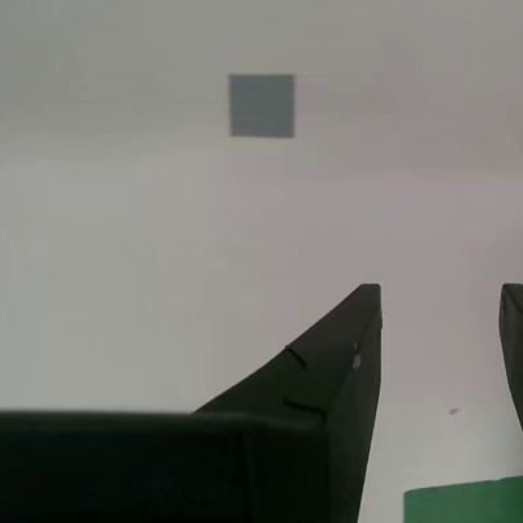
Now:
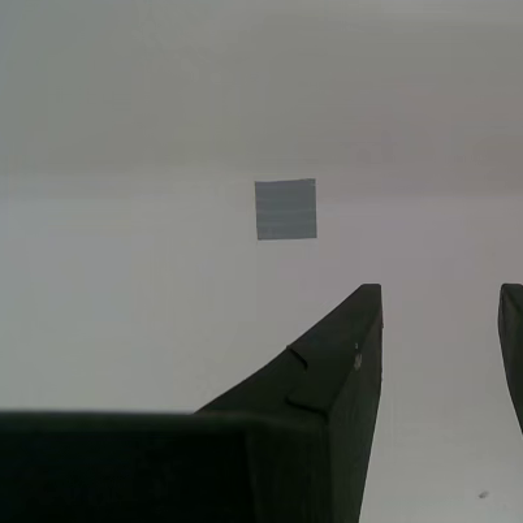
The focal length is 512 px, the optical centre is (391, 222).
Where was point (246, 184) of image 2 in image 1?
[219, 76]
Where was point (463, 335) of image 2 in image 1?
[445, 249]
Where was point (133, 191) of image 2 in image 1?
[97, 77]
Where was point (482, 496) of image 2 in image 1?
[453, 411]
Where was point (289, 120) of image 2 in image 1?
[268, 8]
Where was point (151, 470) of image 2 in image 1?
on the gripper
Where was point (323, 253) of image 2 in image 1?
[300, 154]
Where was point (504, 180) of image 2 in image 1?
[498, 88]
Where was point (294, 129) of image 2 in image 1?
[273, 19]
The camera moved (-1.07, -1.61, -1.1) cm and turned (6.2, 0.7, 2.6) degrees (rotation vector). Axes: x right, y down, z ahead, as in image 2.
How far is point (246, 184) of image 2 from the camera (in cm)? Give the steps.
Same point in image 1: (219, 76)
Lens distortion: small
Without the rotation = (219, 76) rotated by (-6.2, -0.7, -2.6) degrees = (211, 142)
Parallax in y = 142 − 184 = -42 px
Pixels from centre = 142 − 222 = -80 px
Depth = (focal length × move down − pixels from centre × move ahead) / parallax = (512 × (-1.61) − (-80) × (-1.1)) / (-42) = (-824.32 − 88) / (-42) = -912.32 / (-42) = 21.7 cm
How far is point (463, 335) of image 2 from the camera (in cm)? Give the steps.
Same point in image 1: (445, 249)
Lens distortion: small
Without the rotation = (445, 249) rotated by (-6.2, -0.7, -2.6) degrees = (442, 303)
Parallax in y = 303 − 335 = -32 px
Pixels from centre = 303 − 222 = 81 px
Depth = (focal length × move down − pixels from centre × move ahead) / parallax = (512 × (-1.61) − 81 × (-1.1)) / (-32) = (-824.32 − (-89.1)) / (-32) = -735.22 / (-32) = 23.0 cm
